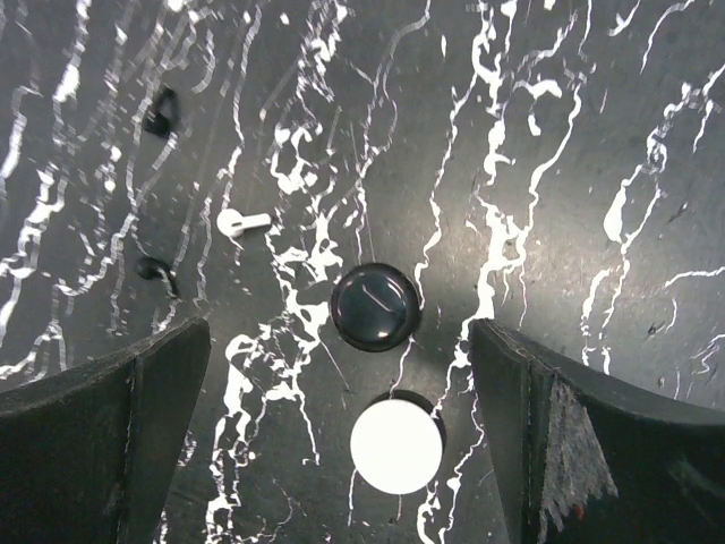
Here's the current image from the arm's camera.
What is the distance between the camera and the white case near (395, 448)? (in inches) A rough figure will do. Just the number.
9
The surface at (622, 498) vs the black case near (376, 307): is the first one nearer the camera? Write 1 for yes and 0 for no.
1
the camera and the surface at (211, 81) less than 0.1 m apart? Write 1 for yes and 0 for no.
0
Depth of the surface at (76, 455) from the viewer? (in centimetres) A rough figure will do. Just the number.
8
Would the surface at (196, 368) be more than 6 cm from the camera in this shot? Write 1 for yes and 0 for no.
1
